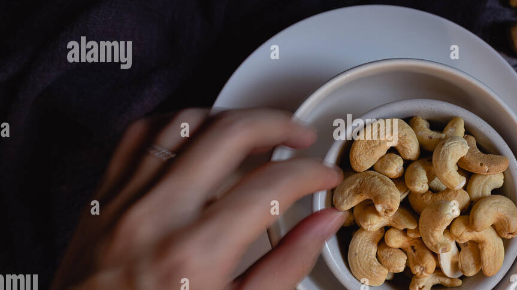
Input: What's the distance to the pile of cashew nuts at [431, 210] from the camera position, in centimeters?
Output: 32.3cm.
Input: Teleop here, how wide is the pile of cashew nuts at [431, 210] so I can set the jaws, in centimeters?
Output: 8.2cm.
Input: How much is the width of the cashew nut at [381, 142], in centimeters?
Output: 1.5cm.
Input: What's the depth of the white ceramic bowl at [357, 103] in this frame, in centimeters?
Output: 36.4cm.
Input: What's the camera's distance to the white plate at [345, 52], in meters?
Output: 0.373m.
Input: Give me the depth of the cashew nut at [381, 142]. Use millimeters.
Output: 325mm.
